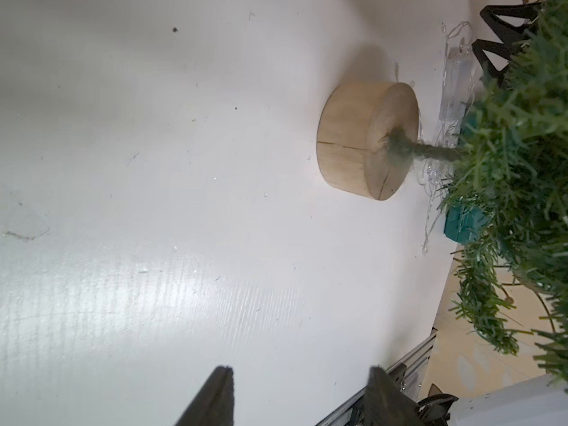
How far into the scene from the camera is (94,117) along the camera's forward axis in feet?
0.490

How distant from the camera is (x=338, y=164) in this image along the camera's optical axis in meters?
0.252

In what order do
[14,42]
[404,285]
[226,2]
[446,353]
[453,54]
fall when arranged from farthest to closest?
[446,353]
[404,285]
[453,54]
[226,2]
[14,42]

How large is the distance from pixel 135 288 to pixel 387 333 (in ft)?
1.456

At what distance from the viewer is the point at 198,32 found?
171 mm

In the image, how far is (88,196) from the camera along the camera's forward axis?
156 mm

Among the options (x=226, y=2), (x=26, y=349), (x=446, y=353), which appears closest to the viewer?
(x=26, y=349)

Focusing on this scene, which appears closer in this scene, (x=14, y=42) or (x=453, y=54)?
(x=14, y=42)

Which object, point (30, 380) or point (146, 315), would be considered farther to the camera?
point (146, 315)

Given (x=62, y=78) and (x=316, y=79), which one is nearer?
(x=62, y=78)

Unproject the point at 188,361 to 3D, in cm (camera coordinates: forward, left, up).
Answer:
(22.6, 7.0, -10.3)

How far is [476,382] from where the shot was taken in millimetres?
708

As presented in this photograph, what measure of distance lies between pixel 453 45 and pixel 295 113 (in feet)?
1.027

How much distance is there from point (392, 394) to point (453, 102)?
48.4 cm

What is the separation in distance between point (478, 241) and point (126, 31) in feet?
0.821

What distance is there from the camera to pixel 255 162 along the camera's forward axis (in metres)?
0.220

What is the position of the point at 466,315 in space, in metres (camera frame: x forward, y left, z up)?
(0.222, -0.140, -0.074)

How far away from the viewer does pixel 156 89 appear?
0.164m

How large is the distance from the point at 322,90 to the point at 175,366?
228mm

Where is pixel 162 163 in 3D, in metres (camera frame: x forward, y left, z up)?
(0.177, 0.069, 0.027)

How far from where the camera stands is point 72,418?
179 millimetres

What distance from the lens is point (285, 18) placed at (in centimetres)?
20.7

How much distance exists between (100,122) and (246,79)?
0.294ft
